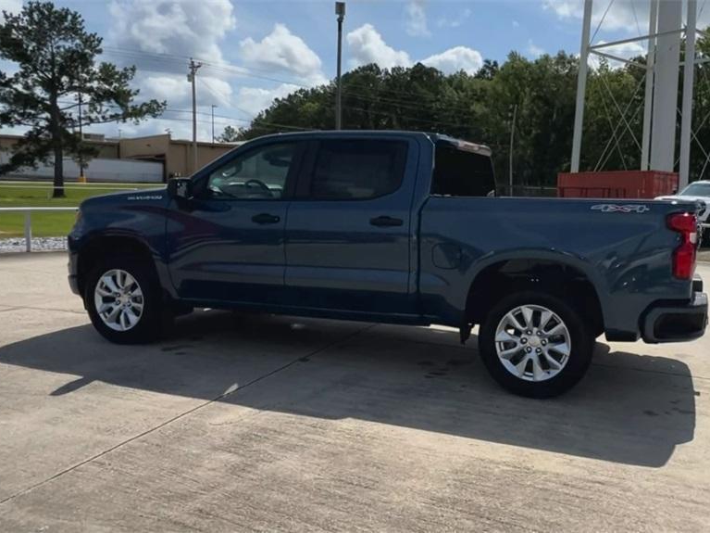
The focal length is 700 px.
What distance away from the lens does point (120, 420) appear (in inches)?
183

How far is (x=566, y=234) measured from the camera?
4.92 meters

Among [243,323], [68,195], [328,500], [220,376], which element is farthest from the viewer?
[68,195]

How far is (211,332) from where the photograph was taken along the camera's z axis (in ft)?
23.7

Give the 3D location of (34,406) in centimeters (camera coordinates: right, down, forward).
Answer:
(-217, 95, 489)

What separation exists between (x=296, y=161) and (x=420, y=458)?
9.60 feet

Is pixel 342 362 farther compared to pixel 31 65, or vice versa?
pixel 31 65

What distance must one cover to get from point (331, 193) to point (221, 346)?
189 centimetres

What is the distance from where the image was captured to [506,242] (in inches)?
200

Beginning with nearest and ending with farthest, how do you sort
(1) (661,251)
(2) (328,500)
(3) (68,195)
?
(2) (328,500) < (1) (661,251) < (3) (68,195)

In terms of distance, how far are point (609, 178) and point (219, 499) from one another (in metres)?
22.5

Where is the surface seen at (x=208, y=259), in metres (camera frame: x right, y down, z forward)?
(-1.27, -0.06, 6.21)

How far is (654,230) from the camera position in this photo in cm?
469

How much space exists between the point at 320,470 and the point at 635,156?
56.2 meters

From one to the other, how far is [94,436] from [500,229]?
3.04m

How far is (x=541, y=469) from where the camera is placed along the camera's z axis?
12.9ft

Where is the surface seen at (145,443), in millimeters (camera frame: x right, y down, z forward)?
(-1246, 1055, 4259)

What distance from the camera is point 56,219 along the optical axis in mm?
24235

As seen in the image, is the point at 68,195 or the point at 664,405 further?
the point at 68,195

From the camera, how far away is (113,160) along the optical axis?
72.1 meters

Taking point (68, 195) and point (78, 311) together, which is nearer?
point (78, 311)

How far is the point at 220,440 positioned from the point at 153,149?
8077cm

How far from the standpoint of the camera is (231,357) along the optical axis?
20.5ft
